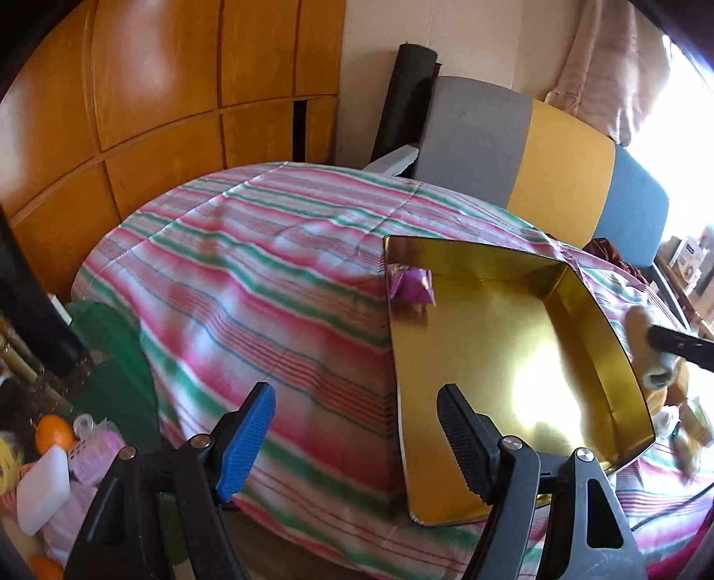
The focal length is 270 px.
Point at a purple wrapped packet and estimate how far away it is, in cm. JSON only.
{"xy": [411, 287], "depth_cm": 27.0}
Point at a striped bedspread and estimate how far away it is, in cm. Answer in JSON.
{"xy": [250, 276], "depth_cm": 30.3}
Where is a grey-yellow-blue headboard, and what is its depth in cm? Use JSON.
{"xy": [562, 160], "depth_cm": 65.4}
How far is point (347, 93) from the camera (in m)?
1.05
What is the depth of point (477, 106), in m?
0.71
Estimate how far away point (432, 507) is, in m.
0.15
